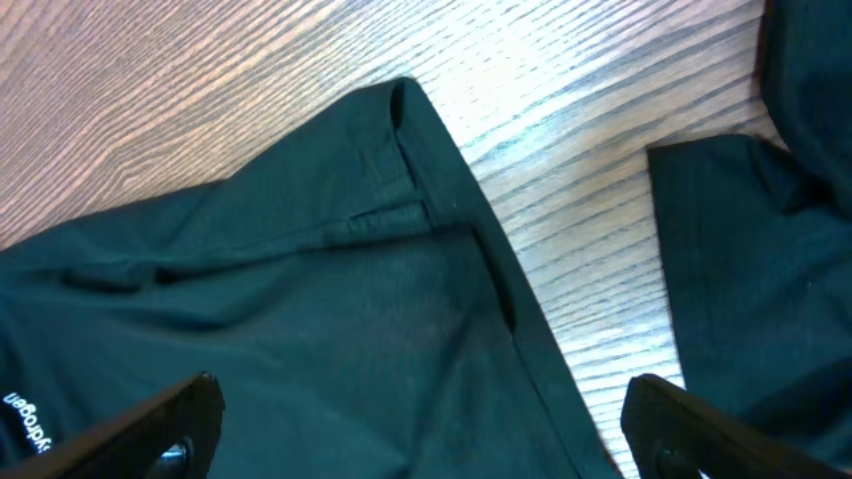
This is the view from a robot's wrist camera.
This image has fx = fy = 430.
The lateral move that lines the hand up with the dark cloth located at 314,278 is 66mm left.
Looking through the camera, the dark cloth located at 314,278 is about 261mm away.
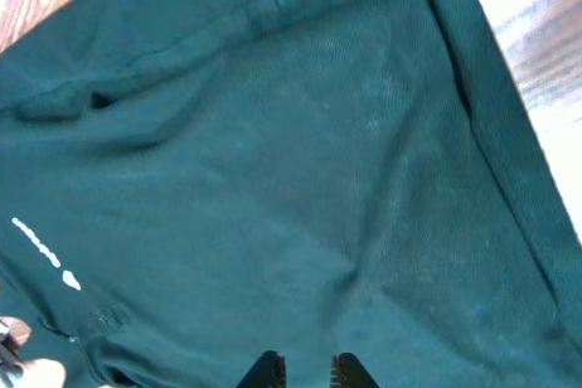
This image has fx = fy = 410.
The lateral move that lines the hand up with the fabric located at 236,175 is 46mm left.
Looking through the camera, the fabric located at 236,175 is about 261mm away.
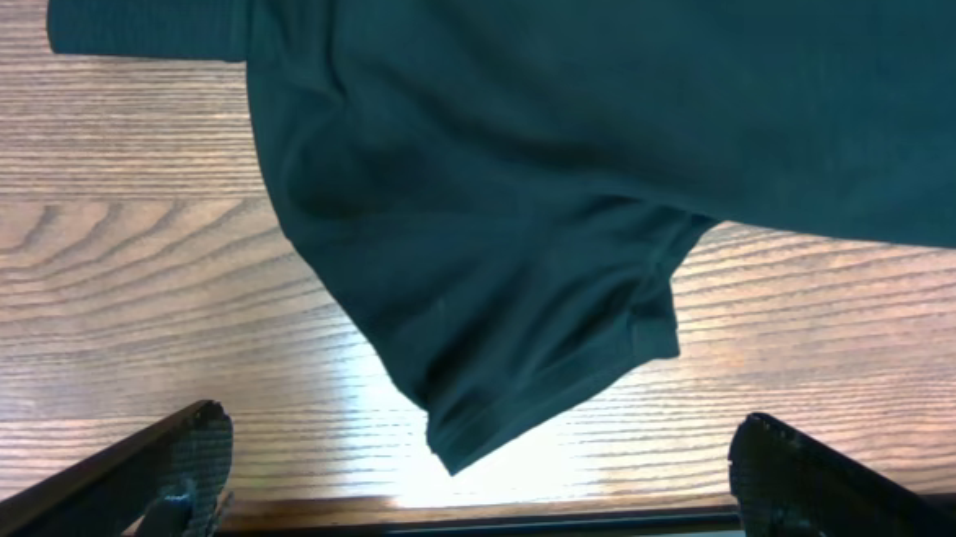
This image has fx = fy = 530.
The lateral move that lines the hand up with the fabric located at 532,106 is 22mm right.
Looking through the camera, the fabric located at 532,106 is about 244mm away.
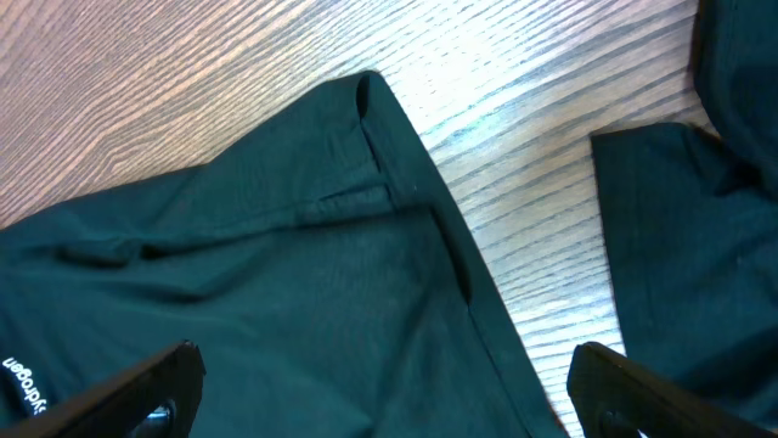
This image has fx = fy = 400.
The lateral move that lines the hand up with the dark cloth located at 687,181 is 144mm right.
Looking through the camera, the fabric located at 287,254 is about 261mm away.
